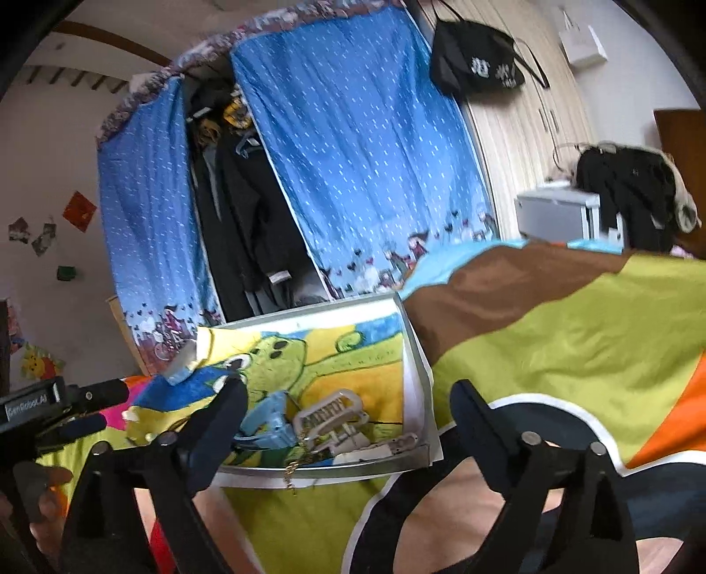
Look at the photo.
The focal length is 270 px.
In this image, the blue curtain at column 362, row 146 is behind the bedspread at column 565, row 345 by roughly 22.0 inches.
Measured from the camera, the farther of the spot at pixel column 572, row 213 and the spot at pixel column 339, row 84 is the spot at pixel column 339, row 84.
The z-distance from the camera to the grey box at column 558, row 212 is 22.2 inches.
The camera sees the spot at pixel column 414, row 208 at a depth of 31.7 inches.
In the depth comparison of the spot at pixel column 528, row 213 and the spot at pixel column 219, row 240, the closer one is the spot at pixel column 528, row 213.
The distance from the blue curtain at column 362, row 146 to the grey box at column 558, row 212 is 25.4 inches.
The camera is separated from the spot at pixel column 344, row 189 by 33.1 inches.
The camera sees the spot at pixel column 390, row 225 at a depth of 33.9 inches.
